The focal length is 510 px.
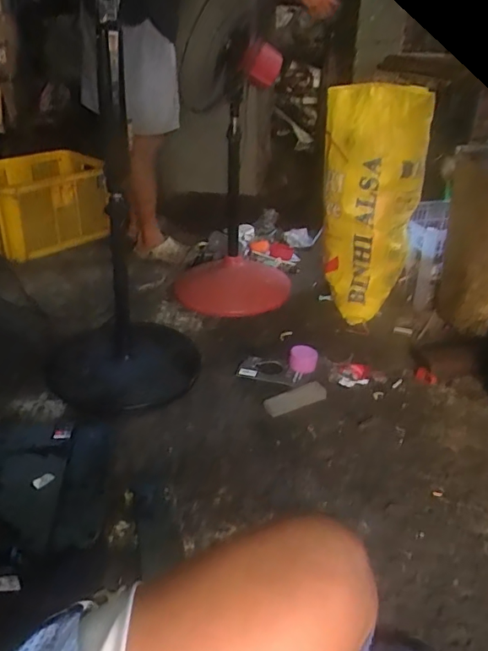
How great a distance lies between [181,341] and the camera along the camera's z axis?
134.2cm

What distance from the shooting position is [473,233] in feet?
4.318

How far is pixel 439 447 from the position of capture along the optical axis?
3.635ft

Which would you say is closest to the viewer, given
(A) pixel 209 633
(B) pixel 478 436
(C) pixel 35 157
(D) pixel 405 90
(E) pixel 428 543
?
(A) pixel 209 633

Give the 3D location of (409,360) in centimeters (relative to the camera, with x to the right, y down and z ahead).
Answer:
(45.1, 9.5, 137.9)

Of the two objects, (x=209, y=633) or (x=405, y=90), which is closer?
(x=209, y=633)

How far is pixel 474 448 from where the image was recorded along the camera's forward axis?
1.108 m

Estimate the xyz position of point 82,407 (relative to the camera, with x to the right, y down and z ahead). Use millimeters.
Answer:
(-377, 190, 1181)

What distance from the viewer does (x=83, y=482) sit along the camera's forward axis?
82.1cm

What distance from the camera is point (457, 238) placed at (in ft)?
4.563

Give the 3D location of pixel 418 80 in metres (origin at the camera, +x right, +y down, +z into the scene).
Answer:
(0.482, -0.675, 1.400)

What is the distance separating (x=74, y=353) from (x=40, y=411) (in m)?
0.167

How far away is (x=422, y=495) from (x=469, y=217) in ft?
2.347

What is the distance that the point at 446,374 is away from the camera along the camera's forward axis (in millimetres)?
1300

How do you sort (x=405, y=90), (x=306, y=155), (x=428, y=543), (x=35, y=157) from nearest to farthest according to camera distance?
(x=428, y=543), (x=405, y=90), (x=35, y=157), (x=306, y=155)

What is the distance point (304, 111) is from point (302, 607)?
8.390 feet

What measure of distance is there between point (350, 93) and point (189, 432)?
0.967 metres

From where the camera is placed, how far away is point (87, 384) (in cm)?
120.6

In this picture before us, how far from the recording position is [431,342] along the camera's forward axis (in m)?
1.459

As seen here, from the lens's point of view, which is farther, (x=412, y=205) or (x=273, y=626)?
(x=412, y=205)

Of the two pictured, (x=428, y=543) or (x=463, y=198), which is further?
(x=463, y=198)

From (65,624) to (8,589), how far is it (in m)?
0.590

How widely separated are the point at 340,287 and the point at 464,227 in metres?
0.378
